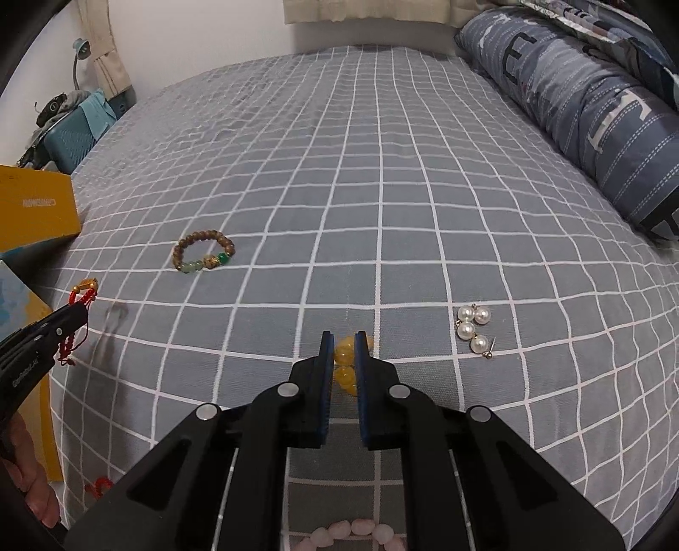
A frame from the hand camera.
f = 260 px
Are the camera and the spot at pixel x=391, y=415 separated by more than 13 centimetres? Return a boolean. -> false
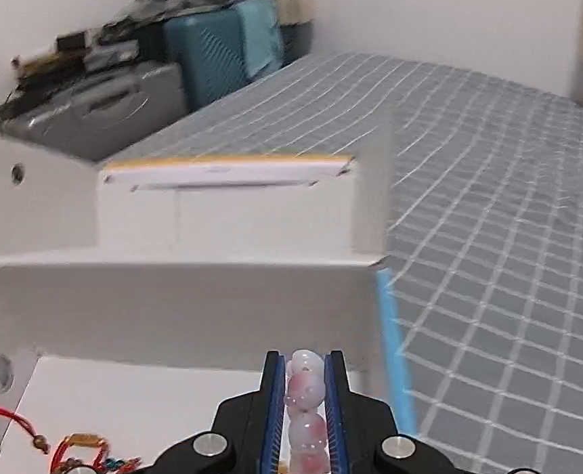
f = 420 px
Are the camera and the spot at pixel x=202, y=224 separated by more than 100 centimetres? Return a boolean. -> false
